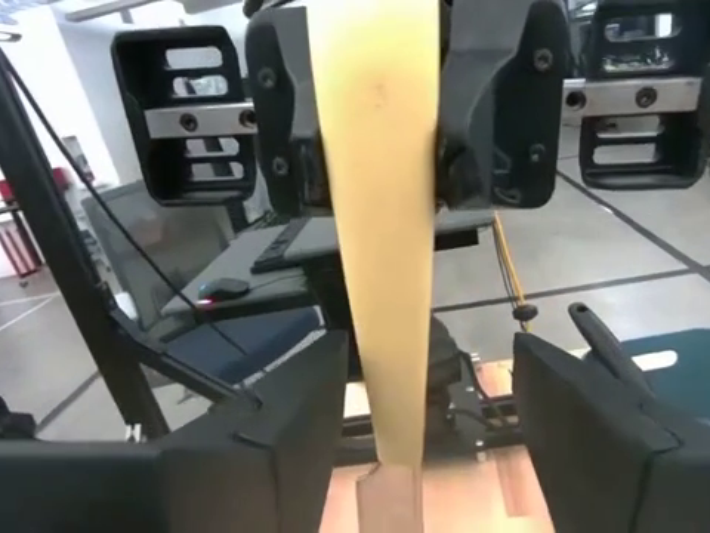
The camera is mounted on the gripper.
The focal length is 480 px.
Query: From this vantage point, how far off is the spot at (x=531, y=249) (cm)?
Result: It's about 336.4 cm away.
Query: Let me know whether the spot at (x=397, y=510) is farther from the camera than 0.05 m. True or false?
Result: true
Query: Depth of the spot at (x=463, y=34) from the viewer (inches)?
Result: 4.5 in or so.
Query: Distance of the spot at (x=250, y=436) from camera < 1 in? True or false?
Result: false
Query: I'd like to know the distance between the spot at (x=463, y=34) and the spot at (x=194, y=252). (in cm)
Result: Roughly 212.9 cm.
